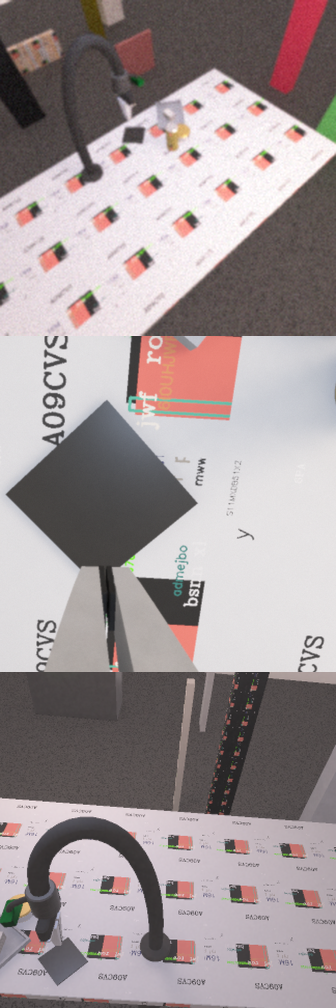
Q1. Depth to the spot at pixel x=25, y=516, please. I need it in m.
A1. 0.247 m

Q2. Need to know the nearer one: the spot at pixel x=298, y=610 or the spot at pixel x=228, y=405.
A2. the spot at pixel x=228, y=405

Q3. How far is the spot at pixel x=228, y=405 away from the spot at pixel x=259, y=427? I need it in m.
A3. 0.027 m

Q4. What's the distance from my viewpoint to the tile at pixel x=101, y=493? I need it in m.
A4. 0.249 m

Q5. Depth reading at the spot at pixel x=192, y=435? I need it in m.
A5. 0.256 m

